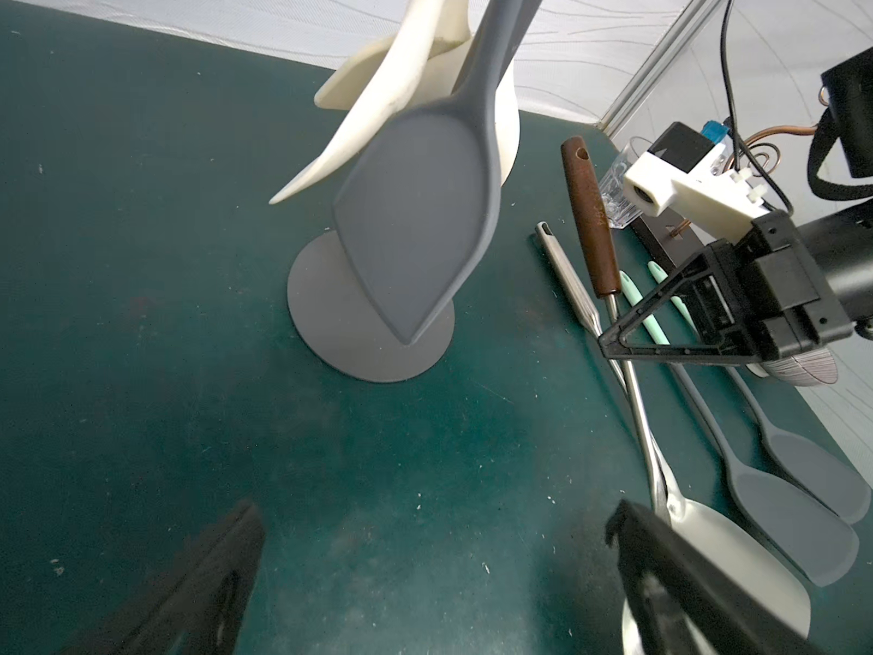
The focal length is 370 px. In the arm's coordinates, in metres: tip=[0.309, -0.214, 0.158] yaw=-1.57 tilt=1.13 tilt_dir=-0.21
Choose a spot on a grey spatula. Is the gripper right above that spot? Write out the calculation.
Grey spatula: pixel (417, 203)
Spot straight below the gripper: (334, 561)
Offset right in the picture ≈ -0.009 m, ignoring height (the point only appears right of the landing spot because of the viewpoint)
Offset up in the picture ≈ 0.118 m
Picture right, in the arm's axes = (cos(yaw), sin(yaw)) = (cos(-1.57), sin(-1.57)) = (0.001, -1.000)
Picture up, in the arm's axes = (-sin(yaw), cos(yaw)) = (1.000, 0.001)
Move = offset right × picture right + offset up × picture up = -0.009 × (0.001, -1.000) + 0.118 × (1.000, 0.001) = (0.118, 0.009) m
New position = tip + move = (0.309, -0.214) + (0.118, 0.009) = (0.427, -0.205) m
Length of the move = √(0.118² + 0.009²) = 0.118 m
Lined up (within 0.02 m)? 0.118 ≥ 0.02, so no
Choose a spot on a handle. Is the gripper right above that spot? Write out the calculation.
Handle: pixel (584, 194)
Spot straight below the gripper: (334, 561)
Offset right in the picture ≈ 0.126 m
Offset up in the picture ≈ 0.210 m
Picture right, in the arm's axes = (cos(yaw), sin(yaw)) = (cos(-1.57), sin(-1.57)) = (0.001, -1.000)
Picture up, in the arm's axes = (-sin(yaw), cos(yaw)) = (1.000, 0.001)
Move = offset right × picture right + offset up × picture up = 0.126 × (0.001, -1.000) + 0.210 × (1.000, 0.001) = (0.210, -0.126) m
New position = tip + move = (0.309, -0.214) + (0.210, -0.126) = (0.519, -0.340) m
Length of the move = √(0.210² + (-0.126)²) = 0.245 m
Lined up (within 0.02 m)? 0.245 ≥ 0.02, so no
